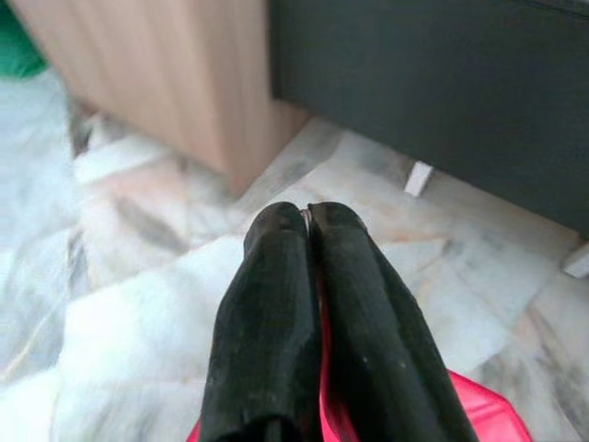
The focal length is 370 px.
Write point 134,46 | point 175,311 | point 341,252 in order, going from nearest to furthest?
point 341,252 < point 134,46 < point 175,311

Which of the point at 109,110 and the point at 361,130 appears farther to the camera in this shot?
the point at 109,110

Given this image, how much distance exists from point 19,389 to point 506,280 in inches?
41.25

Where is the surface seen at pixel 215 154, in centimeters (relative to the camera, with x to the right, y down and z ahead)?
(-17.1, -13.9, 82.3)

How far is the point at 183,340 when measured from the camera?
2.507ft

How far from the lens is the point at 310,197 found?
94.7 cm

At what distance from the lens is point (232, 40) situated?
2.081 ft

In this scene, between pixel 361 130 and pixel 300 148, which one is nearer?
pixel 361 130

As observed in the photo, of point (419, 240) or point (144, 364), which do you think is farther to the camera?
point (419, 240)

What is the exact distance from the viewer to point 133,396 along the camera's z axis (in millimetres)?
709

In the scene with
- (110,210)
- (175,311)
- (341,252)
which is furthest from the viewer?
(110,210)

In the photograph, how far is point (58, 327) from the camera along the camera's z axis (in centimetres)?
78.1

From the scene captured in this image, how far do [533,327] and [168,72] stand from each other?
910 millimetres

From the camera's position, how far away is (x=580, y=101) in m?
0.49

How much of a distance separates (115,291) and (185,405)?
11.71 inches

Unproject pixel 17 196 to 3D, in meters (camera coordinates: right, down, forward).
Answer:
(-0.715, -0.052, 0.954)

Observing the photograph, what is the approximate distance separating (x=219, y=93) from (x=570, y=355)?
0.88 m

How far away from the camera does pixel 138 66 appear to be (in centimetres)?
72.8

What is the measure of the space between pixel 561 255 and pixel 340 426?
1025 mm

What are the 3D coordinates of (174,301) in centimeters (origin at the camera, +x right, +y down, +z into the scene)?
(-25.8, 18.6, 80.7)

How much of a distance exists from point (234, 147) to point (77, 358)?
541 millimetres

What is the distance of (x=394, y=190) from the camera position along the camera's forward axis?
957 millimetres

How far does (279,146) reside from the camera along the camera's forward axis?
995mm
